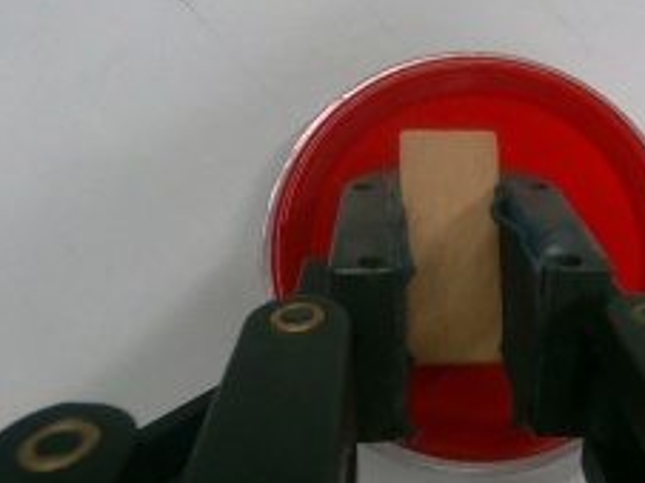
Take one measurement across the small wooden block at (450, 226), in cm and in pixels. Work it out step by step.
Physical size ≈ 3.8 cm
Edges: (448, 132), (453, 360)
Size in pixels = √((453 − 448)² + (360 − 132)²) = 228 px
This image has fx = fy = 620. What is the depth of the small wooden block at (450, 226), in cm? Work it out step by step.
Distance from the camera = focal length × physical size ÷ size in pixels = 620 × 3.8 ÷ 228 = 10.3 cm
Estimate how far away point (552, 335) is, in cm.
8.3
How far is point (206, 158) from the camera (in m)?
0.131
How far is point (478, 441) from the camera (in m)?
0.108
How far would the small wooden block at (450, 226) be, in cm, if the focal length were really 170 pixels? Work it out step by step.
Distance from the camera = focal length × physical size ÷ size in pixels = 170 × 3.8 ÷ 228 = 2.8 cm
